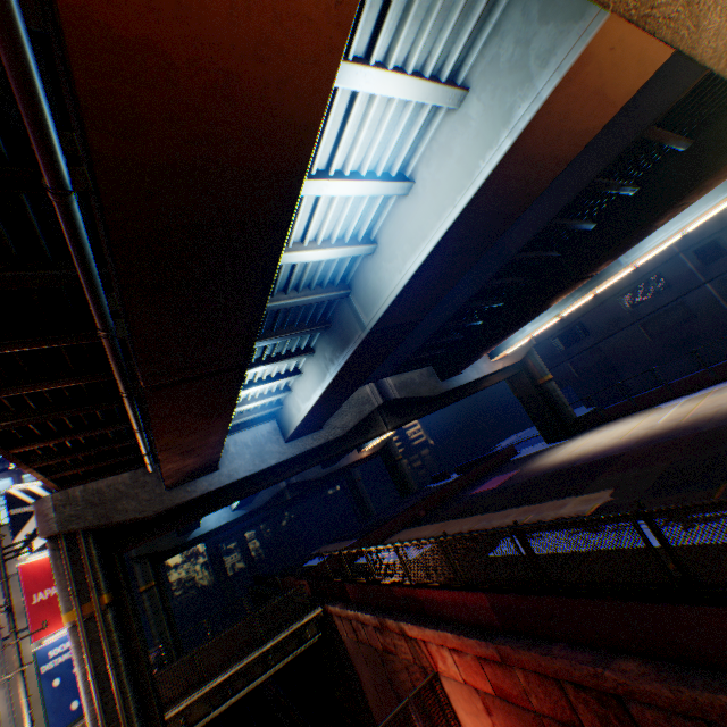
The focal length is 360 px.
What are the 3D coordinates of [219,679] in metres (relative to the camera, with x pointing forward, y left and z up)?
(15.26, 6.03, -13.28)

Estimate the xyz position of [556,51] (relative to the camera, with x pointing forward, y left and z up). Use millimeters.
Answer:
(4793, -2539, 4111)

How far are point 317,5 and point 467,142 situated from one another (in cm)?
399

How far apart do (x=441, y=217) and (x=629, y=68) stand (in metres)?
3.27

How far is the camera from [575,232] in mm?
15328

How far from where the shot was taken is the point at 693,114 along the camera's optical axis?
35.9 feet

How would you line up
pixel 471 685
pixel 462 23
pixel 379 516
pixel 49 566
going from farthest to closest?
pixel 379 516
pixel 49 566
pixel 471 685
pixel 462 23

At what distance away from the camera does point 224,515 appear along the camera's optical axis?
3862 centimetres

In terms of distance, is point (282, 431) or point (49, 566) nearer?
point (282, 431)

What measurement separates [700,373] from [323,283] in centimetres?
2408

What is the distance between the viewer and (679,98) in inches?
375

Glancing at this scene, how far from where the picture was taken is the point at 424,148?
6.89 metres

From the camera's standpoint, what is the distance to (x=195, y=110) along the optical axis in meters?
3.15

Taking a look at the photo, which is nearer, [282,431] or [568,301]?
[282,431]

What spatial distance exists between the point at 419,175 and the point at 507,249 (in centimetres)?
856

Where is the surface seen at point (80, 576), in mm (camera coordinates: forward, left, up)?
(13453, 10489, -7883)

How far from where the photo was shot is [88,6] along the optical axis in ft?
7.64

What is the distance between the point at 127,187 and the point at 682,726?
32.0 feet

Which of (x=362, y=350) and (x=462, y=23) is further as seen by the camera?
(x=362, y=350)

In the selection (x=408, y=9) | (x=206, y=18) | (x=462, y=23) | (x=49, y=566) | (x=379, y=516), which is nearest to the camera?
(x=206, y=18)

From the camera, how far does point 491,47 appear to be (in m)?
5.45

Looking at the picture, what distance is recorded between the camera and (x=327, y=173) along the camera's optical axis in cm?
643

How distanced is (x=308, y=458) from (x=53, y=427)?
11.6 meters
